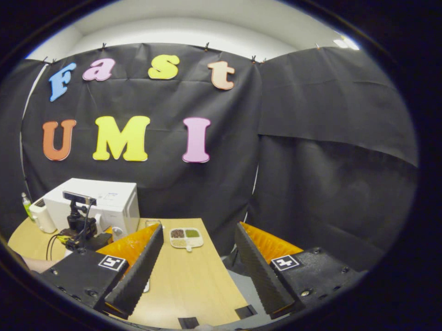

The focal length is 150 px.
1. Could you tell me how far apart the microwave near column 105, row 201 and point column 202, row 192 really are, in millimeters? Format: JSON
{"value_mm": 641}
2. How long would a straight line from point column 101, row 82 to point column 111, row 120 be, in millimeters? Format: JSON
{"value_mm": 332}
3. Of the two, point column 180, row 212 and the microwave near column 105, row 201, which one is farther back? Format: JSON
{"value": "point column 180, row 212"}
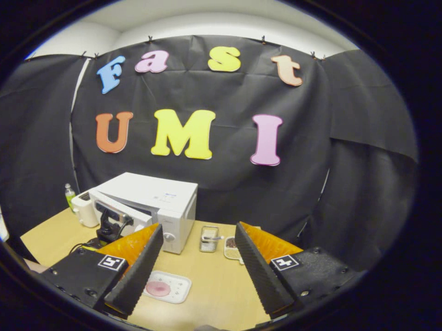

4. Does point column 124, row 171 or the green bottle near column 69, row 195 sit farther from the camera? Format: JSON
{"value": "point column 124, row 171"}
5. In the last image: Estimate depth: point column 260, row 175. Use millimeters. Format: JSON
{"value_mm": 840}
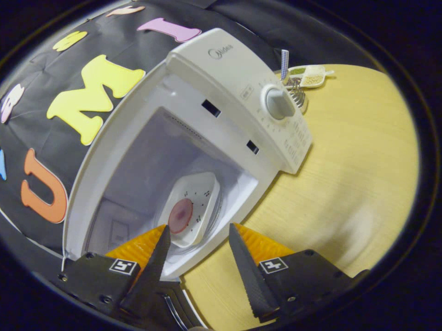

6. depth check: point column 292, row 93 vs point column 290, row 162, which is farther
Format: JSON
{"value": "point column 292, row 93"}
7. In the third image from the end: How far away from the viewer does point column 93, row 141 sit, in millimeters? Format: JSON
{"value_mm": 629}
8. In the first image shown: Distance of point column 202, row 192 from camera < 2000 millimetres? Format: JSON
{"value": true}
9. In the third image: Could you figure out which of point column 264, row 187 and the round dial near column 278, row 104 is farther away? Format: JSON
{"value": "point column 264, row 187"}
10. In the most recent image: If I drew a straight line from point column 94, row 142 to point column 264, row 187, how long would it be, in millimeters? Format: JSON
{"value_mm": 242}
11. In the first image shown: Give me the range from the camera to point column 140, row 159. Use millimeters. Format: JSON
{"value_mm": 796}
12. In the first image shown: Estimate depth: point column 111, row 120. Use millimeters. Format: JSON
{"value_mm": 670}
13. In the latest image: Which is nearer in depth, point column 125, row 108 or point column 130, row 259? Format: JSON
{"value": "point column 130, row 259"}
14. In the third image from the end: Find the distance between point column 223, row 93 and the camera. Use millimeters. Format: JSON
{"value_mm": 905}
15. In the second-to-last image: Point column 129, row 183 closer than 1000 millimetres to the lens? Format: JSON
{"value": true}
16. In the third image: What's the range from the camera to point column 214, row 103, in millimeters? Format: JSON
{"value_mm": 147}
